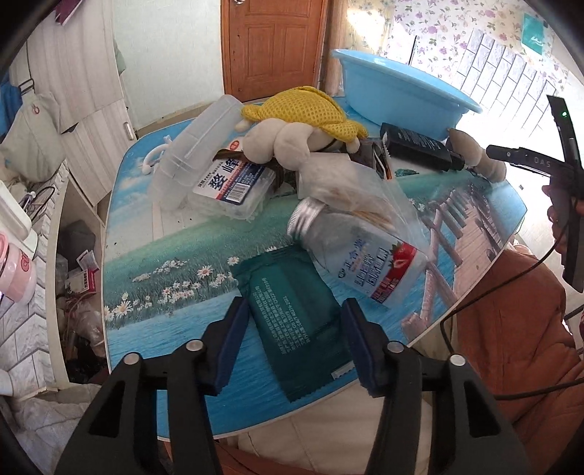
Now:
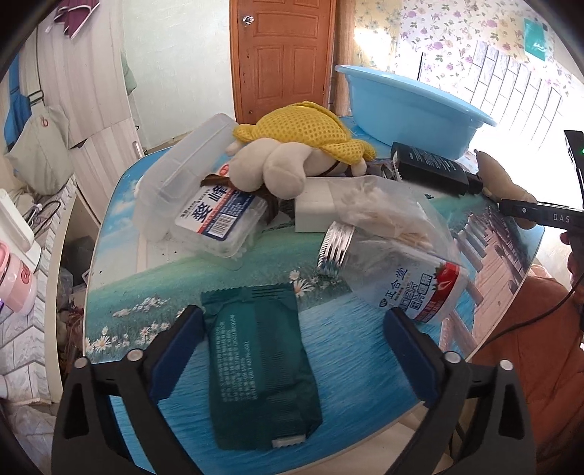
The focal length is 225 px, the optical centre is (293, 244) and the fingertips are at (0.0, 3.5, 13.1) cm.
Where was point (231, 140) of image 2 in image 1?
[239, 119]
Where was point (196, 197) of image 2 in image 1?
[210, 169]
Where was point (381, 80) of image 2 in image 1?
[374, 67]
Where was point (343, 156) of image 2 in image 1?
[340, 135]
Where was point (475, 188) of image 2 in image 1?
[457, 165]
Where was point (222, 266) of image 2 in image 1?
[236, 229]
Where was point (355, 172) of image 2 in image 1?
[349, 149]
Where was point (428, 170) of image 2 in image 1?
[415, 148]
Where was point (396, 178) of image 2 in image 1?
[384, 156]
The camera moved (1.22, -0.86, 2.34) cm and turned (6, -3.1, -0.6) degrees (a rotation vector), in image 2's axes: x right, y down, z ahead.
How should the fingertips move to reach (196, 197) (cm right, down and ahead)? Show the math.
Same point in image 1: (210, 169)
Lens distortion: small
Corrected for the turn = (210, 169) rotated by (-6, 3.1, 0.6) degrees = (226, 195)
Shift in x = 226 - 196 = 30 px
Pixels from centre = 226 - 293 = -67 px
Depth = (focal length * move right - pixels from centre * move ahead) / shift = (225 * 1.22 - (-67) * 2.34) / 30 = (274.5 - (-156.78)) / 30 = 431.28 / 30 = 14.4 cm
Right of the camera ≈ -6.8 cm
Down from the camera ≈ -3.3 cm
Offset = (right, down, depth) - fingertips = (-6.8, -3.3, 14.4) - (0.0, 3.5, 13.1) = (-6.8, -6.8, 1.3) cm
Between the fingers? no
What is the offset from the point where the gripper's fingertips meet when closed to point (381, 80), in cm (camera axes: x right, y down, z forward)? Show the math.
Same point in image 1: (374, 67)
Lens distortion: too large to triangulate
Depth ≈ 17.4 cm
Right of the camera ≈ 9.1 cm
Down from the camera ≈ -17.0 cm
Offset = (right, down, depth) - fingertips = (9.1, -17.0, 17.4) - (0.0, 3.5, 13.1) = (9.1, -20.5, 4.3) cm
Between the fingers? no
